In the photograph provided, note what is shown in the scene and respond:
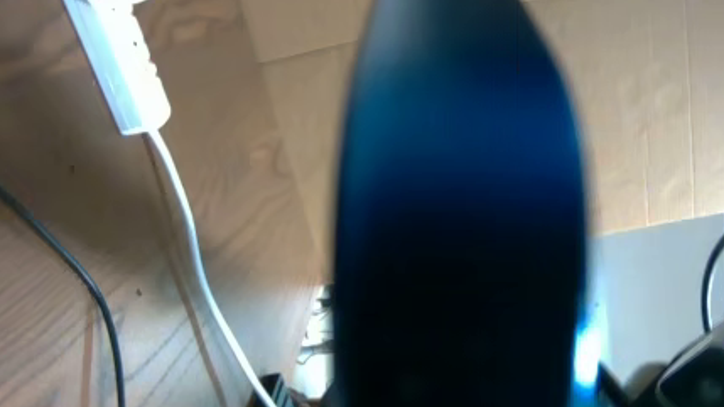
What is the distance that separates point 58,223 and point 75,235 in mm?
16

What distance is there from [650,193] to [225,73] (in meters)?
0.69

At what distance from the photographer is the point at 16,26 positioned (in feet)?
1.31

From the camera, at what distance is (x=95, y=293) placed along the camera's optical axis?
0.41 meters

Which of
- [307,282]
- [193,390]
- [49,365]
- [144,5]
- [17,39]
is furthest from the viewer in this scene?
[307,282]

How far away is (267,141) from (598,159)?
0.53 metres

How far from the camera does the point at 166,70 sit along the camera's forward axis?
596 millimetres

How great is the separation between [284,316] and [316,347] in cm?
13.8

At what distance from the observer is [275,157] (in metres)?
0.89

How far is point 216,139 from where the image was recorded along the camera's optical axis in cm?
68.2

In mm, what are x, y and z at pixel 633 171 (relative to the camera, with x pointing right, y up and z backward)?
(449, 53, -865)

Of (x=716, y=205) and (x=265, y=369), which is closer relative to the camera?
(x=265, y=369)

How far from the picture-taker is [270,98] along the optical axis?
92.4 centimetres

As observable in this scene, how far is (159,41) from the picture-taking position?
23.36 inches

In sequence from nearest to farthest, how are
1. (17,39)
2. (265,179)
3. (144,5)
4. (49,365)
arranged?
(49,365)
(17,39)
(144,5)
(265,179)

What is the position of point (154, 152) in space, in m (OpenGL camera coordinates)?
(-0.195, 0.048, -0.538)

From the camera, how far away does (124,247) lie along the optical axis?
0.46m

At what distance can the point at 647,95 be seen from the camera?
81.3cm

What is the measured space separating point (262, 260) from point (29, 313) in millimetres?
390

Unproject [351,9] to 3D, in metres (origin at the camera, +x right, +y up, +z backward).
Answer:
(-0.014, 0.296, -0.839)

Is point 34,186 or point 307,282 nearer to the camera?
point 34,186

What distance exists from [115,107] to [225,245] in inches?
8.44

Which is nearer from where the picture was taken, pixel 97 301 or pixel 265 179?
pixel 97 301
